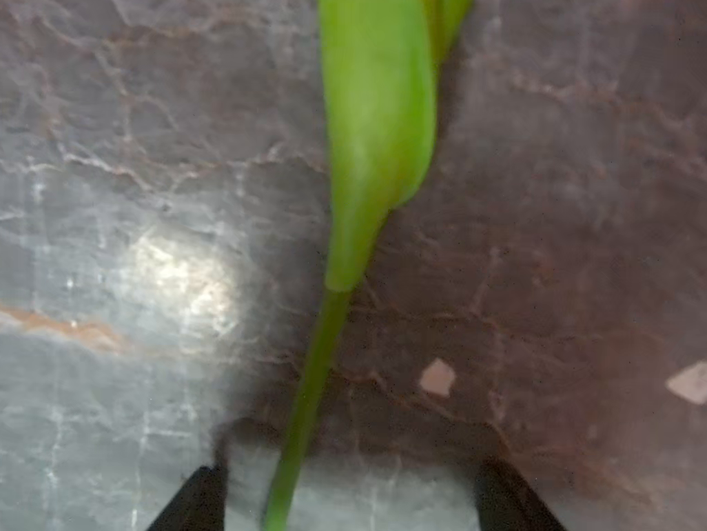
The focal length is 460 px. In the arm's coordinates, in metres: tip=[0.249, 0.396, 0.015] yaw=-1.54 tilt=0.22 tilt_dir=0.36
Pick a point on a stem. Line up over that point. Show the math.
Stem: pixel (301, 434)
Going straight down, the gripper lands at: (349, 484)
Gap right in the image: about -0.011 m
Gap up in the image: about 0.011 m
Image right, in the arm's axes = (cos(yaw), sin(yaw)) = (cos(-1.54), sin(-1.54)) = (0.031, -1.000)
Image up, in the arm's axes = (-sin(yaw), cos(yaw)) = (1.000, 0.031)
Move = gap right * image right + gap up * image up = -0.011 * (0.031, -1.000) + 0.011 * (1.000, 0.031) = (0.011, 0.011) m
Goal = tip + move = (0.249, 0.396) + (0.011, 0.011) = (0.260, 0.407) m
Length of the move = sqrt(0.011^2 + 0.011^2) = 0.016 m
Lined up already (within 0.02 m)? 0.016 < 0.02, so yes
